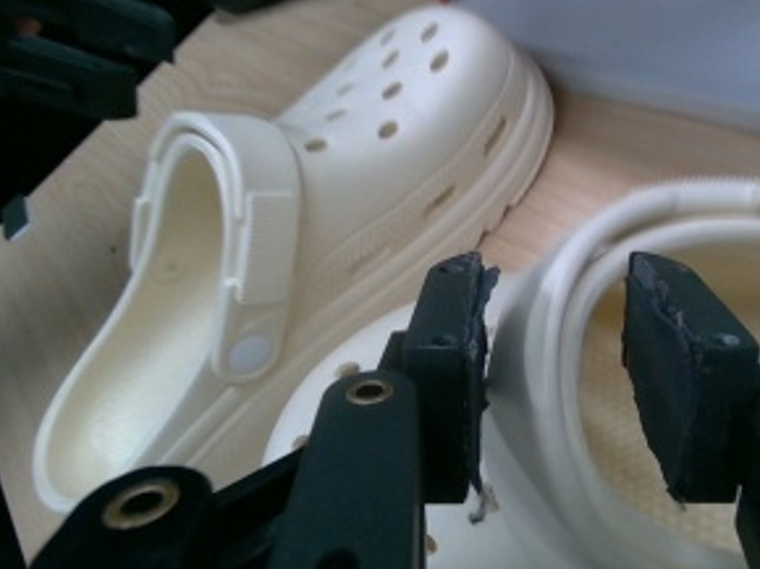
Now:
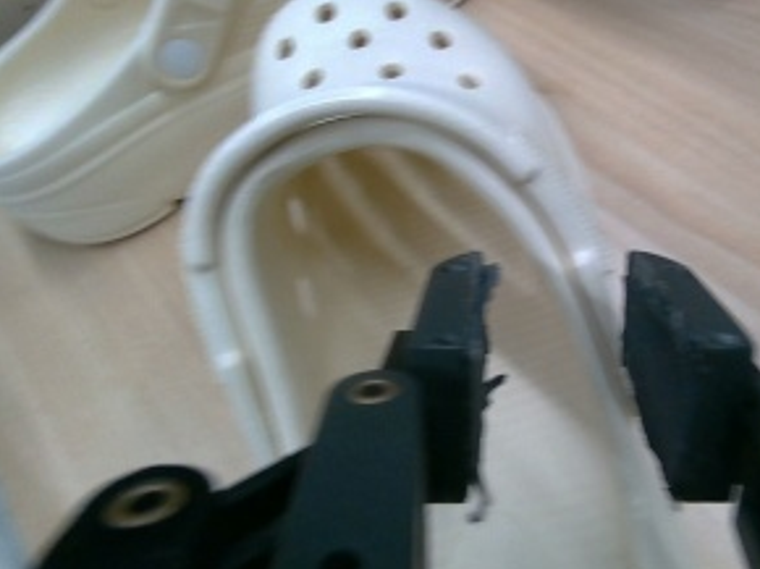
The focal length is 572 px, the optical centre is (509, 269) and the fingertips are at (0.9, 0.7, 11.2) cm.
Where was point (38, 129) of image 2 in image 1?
[129, 449]
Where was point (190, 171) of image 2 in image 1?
[263, 449]
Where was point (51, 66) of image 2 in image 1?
[131, 355]
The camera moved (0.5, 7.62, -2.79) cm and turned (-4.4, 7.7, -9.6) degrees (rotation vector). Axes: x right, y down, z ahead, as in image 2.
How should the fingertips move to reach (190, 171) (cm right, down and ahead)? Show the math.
Same point in image 1: (263, 449)
Lens distortion: small
Without the rotation = (263, 449) rotated by (4.4, -7.7, 9.6) degrees = (147, 361)
Parallax in y = 361 - 171 = 190 px
Pixels from centre = 361 - 269 = 92 px
Depth = (focal length * move down - pixels from centre * move ahead) / parallax = (572 * 7.62 - 92 * (-2.79)) / 190 = (4358.64 - (-256.68)) / 190 = 4615.32 / 190 = 24.3 cm
Right of the camera ~ -13.7 cm
Down from the camera ~ -4.2 cm
From the fingertips = (right, down, depth) - fingertips = (-13.7, -4.2, 24.3) - (0.9, 0.7, 11.2) = (-14.6, -4.9, 13.1) cm
Is that point where the fingertips would close? no
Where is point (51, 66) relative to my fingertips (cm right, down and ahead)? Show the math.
Same point in image 1: (131, 355)
Lens distortion: small
Without the rotation = (131, 355) rotated by (4.4, -7.7, 9.6) degrees = (5, 240)
Parallax in y = 240 - 66 = 174 px
Pixels from centre = 240 - 269 = -29 px
Depth = (focal length * move down - pixels from centre * move ahead) / parallax = (572 * 7.62 - (-29) * (-2.79)) / 174 = (4358.64 - 80.91) / 174 = 4277.73 / 174 = 24.6 cm
Right of the camera ~ -19.9 cm
Down from the camera ~ -8.8 cm
From the fingertips = (right, down, depth) - fingertips = (-19.9, -8.8, 24.6) - (0.9, 0.7, 11.2) = (-20.8, -9.5, 13.4) cm
Is that point where the fingertips would close? no
